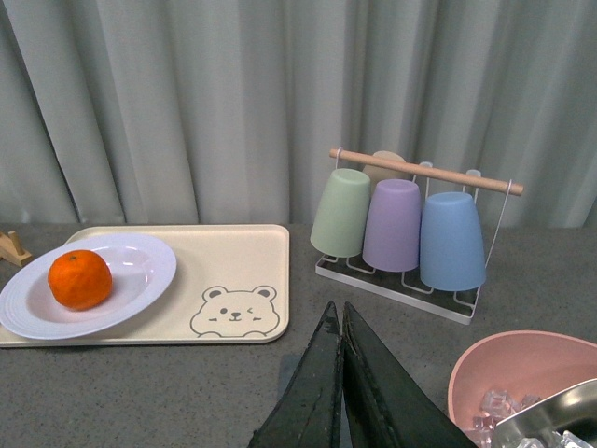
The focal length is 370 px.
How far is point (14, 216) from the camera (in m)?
0.708
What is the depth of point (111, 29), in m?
0.520
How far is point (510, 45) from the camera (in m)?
0.585
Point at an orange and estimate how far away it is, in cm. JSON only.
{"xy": [79, 275], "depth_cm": 47.5}
